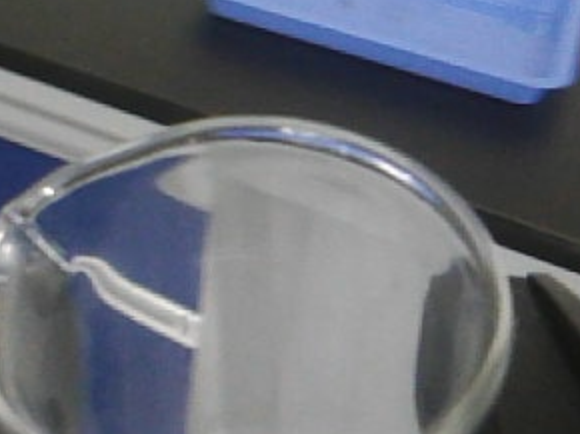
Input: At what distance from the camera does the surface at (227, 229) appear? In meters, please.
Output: It's about 0.126 m away.
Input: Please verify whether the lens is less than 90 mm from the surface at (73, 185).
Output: no
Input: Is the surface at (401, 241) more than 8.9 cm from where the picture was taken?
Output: yes
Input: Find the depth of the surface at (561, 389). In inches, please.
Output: Roughly 3.9 in.
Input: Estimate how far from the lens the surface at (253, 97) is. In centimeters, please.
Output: 73.9 cm from the camera.
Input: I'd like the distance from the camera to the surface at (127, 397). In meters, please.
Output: The depth is 0.125 m.
